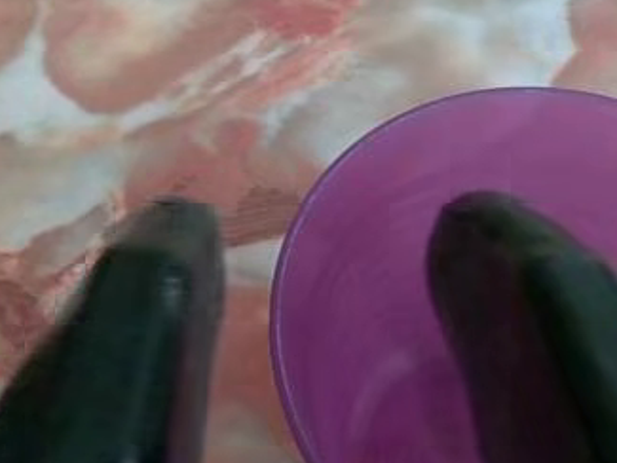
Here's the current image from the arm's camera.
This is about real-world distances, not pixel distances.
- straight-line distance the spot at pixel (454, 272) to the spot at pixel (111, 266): 4.1 cm
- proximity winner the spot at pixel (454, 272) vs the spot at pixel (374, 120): the spot at pixel (454, 272)
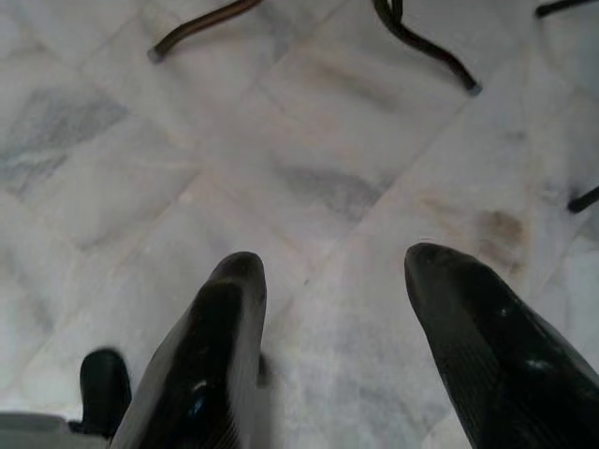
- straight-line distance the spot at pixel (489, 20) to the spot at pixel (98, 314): 99.2 cm
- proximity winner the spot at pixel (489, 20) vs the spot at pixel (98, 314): the spot at pixel (98, 314)
